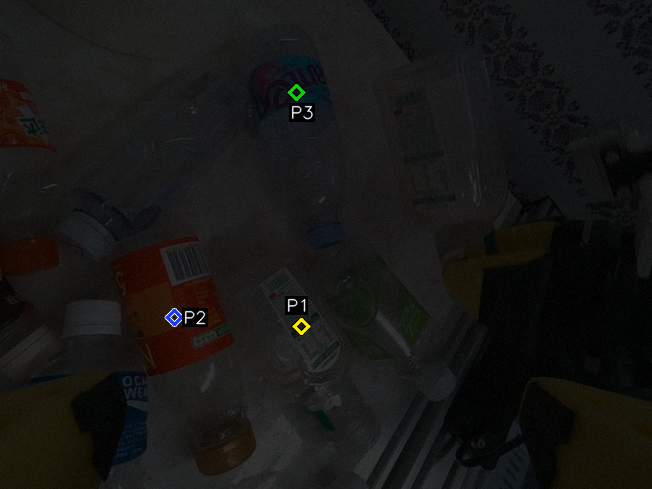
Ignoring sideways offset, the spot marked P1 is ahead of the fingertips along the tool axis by 15.7 cm.
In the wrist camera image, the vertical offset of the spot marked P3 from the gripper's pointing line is 4.2 cm up.
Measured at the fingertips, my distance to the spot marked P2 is 17.0 cm.
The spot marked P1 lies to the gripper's left.
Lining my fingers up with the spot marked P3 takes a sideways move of 2.1 cm left.
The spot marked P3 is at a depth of 33.0 cm.
